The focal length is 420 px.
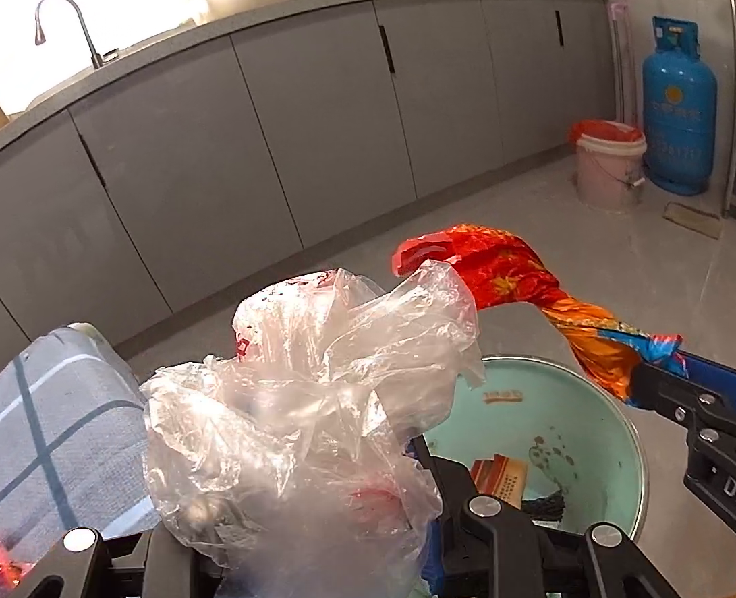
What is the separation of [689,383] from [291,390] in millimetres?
151

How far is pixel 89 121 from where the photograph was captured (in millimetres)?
755

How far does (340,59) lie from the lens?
3.231ft

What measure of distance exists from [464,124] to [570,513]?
3.996 ft

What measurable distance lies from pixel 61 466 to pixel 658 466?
0.83 m

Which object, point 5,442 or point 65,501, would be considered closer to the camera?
point 65,501

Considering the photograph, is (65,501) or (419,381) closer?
(419,381)

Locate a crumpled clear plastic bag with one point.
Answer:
[316, 412]

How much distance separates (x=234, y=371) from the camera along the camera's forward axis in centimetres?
8.5

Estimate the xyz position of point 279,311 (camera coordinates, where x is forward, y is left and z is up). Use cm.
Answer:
(10.4, 2.2, -0.3)

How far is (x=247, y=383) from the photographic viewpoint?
0.08 metres

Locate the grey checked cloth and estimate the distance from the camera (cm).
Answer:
[59, 423], 24.2 cm

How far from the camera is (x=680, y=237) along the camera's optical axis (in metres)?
1.05

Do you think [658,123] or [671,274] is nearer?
[671,274]

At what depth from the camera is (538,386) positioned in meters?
0.33

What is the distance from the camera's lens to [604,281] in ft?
3.19

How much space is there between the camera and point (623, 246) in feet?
3.50

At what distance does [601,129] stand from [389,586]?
149.4 cm

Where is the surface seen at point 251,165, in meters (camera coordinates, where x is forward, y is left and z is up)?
(1.020, 0.297, 0.352)

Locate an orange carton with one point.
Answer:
[502,480]

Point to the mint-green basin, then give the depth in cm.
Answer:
[600,423], 27.8 cm
